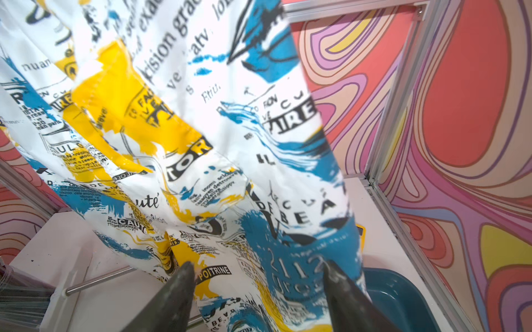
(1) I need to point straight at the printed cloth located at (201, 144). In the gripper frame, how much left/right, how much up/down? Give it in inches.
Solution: left by 1.3, then up by 2.0
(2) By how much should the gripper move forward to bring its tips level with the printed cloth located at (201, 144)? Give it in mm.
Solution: 38
